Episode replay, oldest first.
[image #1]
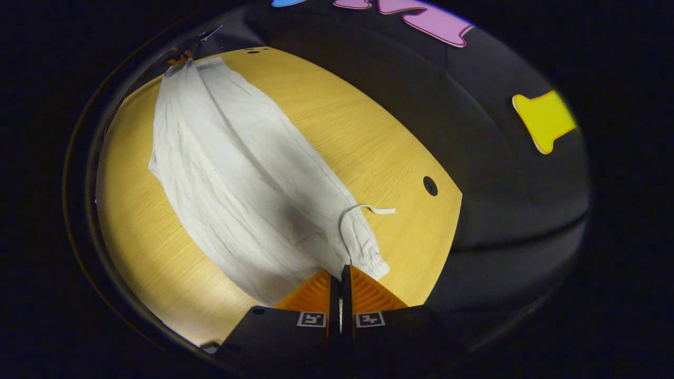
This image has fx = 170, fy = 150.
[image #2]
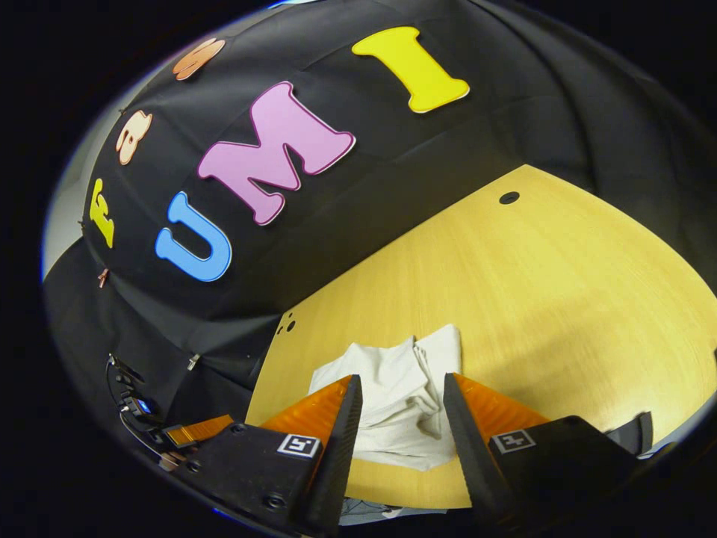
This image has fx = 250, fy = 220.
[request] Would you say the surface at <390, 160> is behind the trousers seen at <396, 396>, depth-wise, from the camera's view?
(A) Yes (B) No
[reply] A
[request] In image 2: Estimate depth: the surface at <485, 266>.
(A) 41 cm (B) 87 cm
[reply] A
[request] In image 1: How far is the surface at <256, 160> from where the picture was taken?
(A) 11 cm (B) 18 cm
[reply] B
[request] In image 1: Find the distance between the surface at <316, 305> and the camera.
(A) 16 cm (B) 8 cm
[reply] B
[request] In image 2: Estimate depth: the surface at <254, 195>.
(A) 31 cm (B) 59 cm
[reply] B
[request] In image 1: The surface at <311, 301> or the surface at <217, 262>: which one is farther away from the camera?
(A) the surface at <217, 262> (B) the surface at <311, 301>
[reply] A
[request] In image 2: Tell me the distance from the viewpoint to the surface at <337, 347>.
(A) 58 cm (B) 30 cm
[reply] A
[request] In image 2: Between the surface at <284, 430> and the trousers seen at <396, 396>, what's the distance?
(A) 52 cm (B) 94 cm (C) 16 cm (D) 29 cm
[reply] D
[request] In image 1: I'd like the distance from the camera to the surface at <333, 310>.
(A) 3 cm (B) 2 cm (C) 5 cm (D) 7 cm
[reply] D
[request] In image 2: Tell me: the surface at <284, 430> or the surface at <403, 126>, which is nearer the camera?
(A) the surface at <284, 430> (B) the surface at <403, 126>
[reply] A
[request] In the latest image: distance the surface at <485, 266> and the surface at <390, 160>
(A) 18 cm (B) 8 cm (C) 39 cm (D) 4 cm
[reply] C
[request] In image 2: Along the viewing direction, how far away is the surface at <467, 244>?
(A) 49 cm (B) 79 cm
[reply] A
